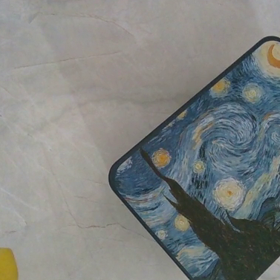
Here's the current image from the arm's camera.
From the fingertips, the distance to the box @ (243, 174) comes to 0.137 meters.
